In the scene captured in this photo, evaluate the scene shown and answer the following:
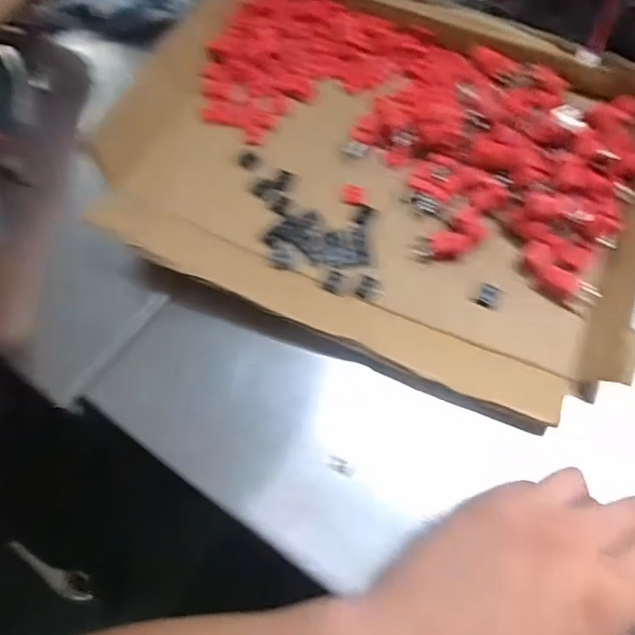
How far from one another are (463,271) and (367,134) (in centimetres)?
11.5

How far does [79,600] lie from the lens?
3.185 feet

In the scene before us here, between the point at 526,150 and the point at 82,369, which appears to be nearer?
the point at 82,369

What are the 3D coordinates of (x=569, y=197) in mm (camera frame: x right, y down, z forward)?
(154, -74, 346)

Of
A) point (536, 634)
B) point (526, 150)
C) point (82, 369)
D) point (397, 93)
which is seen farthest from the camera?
point (397, 93)

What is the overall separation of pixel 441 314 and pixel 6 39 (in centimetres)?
37.5

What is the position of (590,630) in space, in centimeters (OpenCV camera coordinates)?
(10.1, 11.5, 20.7)

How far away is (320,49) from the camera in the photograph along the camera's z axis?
417mm

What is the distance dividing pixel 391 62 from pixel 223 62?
122 mm

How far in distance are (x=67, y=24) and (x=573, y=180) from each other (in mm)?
384

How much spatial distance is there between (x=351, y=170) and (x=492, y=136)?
93 millimetres

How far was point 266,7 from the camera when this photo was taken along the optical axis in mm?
428

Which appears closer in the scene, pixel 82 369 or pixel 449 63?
pixel 82 369

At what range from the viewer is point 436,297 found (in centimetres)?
34.3

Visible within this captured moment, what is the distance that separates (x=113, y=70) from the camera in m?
0.438

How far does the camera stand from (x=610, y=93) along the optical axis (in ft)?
1.286

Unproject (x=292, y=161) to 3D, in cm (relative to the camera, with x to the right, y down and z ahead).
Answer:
(-1.7, -10.5, 37.6)

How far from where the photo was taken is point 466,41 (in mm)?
403

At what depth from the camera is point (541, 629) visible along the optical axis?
0.681 ft

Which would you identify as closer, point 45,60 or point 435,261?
point 435,261

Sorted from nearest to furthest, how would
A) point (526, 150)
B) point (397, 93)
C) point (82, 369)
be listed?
point (82, 369) < point (526, 150) < point (397, 93)

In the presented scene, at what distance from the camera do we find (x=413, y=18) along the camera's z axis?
1.364ft

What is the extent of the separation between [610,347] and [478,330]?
0.070 m
